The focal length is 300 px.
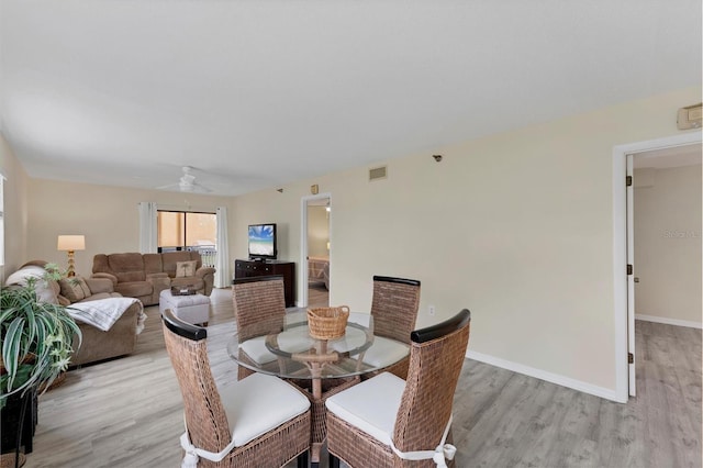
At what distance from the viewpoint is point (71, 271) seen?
495 centimetres

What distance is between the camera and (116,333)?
10.1 ft

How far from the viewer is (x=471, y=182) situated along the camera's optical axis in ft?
10.6

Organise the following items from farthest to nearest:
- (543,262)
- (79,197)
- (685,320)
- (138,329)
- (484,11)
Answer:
(79,197), (685,320), (138,329), (543,262), (484,11)

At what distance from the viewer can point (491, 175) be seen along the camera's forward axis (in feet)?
10.1

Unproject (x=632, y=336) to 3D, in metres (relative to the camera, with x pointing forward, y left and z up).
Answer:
(2.42, -2.25, -0.82)

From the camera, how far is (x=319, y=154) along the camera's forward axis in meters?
3.77

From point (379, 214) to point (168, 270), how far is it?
15.8ft

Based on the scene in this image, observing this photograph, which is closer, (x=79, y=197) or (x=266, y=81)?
(x=266, y=81)

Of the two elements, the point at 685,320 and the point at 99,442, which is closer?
the point at 99,442

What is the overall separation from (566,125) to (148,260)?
706cm

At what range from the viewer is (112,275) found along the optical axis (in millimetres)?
5535

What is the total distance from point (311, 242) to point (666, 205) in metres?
7.25

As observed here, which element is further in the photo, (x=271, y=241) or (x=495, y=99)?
(x=271, y=241)

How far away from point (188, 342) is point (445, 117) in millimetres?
2493

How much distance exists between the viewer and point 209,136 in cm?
311

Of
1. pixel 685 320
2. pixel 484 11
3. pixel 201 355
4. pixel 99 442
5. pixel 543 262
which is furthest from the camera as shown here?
pixel 685 320

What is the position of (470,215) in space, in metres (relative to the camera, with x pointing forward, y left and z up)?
(3.22, -1.27, 0.19)

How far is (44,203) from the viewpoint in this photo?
5516 millimetres

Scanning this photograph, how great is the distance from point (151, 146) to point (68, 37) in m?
2.04

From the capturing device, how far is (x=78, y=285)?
397 cm

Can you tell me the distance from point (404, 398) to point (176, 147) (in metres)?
3.58

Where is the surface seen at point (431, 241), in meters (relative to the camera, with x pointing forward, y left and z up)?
(3.56, -0.94, -0.08)
